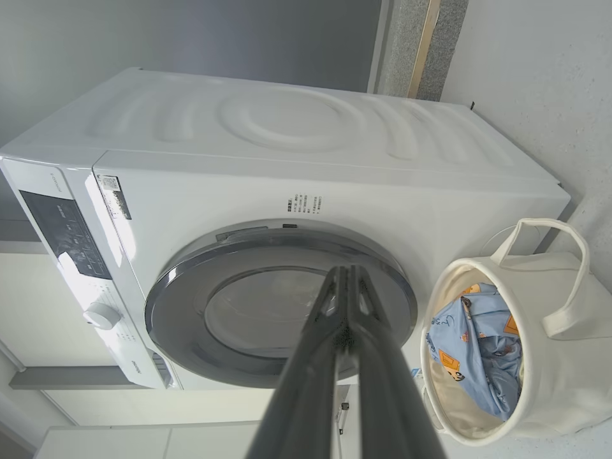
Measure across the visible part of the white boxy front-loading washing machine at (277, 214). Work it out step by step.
Real size ≈ 66.4 cm
Endpoints: (260, 387), (291, 86)
Apparent size = sqrt((291 - 260)^2 + (387 - 86)^2) = 303 px
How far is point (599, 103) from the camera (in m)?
0.489
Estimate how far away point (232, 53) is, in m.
1.117
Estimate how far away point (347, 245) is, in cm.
45.1
